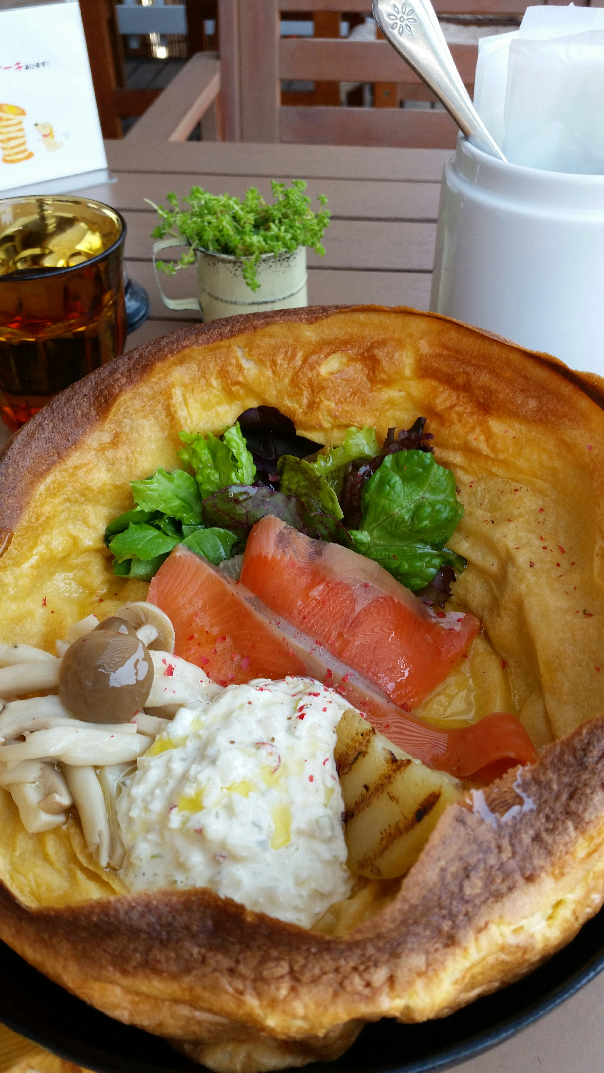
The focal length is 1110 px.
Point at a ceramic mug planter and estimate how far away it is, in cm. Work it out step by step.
Position in the image: (234, 287)
Opposite edges: (157, 282), (305, 283)
Apparent span = sqrt((305 - 157)^2 + (283 - 282)^2) = 148 px
Physical span: about 8.0 cm
Depth = focal length * physical span / apparent span = 1110 * 8.0 / 148 = 60.0 cm
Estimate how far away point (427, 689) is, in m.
0.473
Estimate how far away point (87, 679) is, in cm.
41.0
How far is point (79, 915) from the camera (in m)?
0.360
